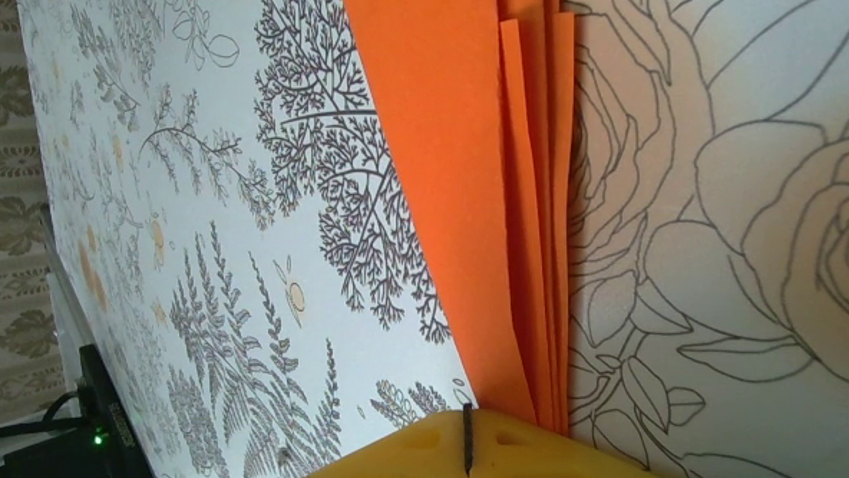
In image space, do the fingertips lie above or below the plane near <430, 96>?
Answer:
In the frame, the fingertips are below the plane near <430, 96>.
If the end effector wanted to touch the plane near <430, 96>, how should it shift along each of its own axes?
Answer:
Move the gripper 0.6 centimetres to the left, 5.4 centimetres up and 1.5 centimetres forward.
